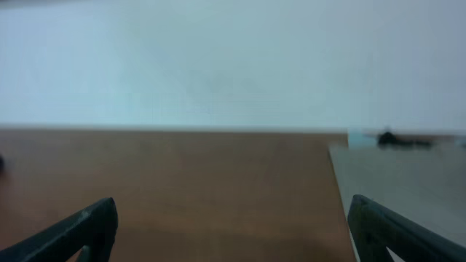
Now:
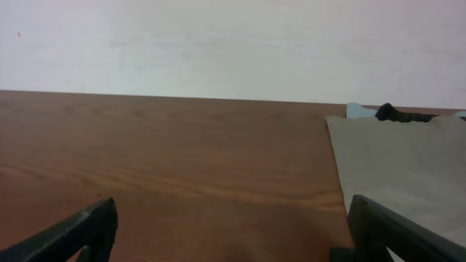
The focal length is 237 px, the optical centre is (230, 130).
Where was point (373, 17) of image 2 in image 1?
[367, 52]
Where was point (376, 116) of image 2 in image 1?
[377, 145]
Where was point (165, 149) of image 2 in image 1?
[172, 180]
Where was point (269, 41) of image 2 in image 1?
[270, 75]
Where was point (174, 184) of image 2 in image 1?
[181, 215]
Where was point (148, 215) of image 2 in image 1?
[156, 247]
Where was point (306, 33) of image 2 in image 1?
[305, 68]
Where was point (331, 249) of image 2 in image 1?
out of view
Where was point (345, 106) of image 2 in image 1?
[346, 135]
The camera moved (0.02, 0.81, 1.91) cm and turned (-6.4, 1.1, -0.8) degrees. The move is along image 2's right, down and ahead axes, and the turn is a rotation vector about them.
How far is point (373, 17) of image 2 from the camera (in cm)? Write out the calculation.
Match in image 1: (367, 52)
Lens distortion: small
Corrected for the turn = (367, 52) rotated by (6.4, -1.1, 0.8) degrees = (368, 24)
Shift in y = 24 − 17 = 7 px, too small to triangulate
Estimated depth ≈ 47.6 cm
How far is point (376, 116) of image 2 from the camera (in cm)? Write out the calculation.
Match in image 1: (377, 145)
Lens distortion: small
Corrected for the turn = (377, 145) rotated by (6.4, -1.1, 0.8) degrees = (371, 120)
Shift in x = 371 − 376 = -5 px, too small to triangulate
Estimated depth ≈ 50.7 cm
